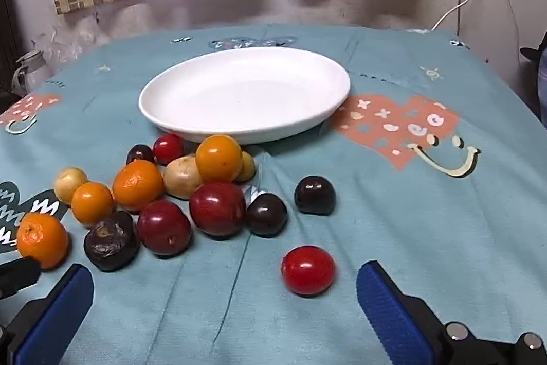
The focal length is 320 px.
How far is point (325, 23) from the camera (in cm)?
102.4
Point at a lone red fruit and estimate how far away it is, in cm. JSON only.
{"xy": [308, 270], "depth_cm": 17.7}
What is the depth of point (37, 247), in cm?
21.1
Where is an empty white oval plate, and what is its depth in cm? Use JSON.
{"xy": [247, 94], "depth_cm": 40.0}
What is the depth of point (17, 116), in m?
0.476
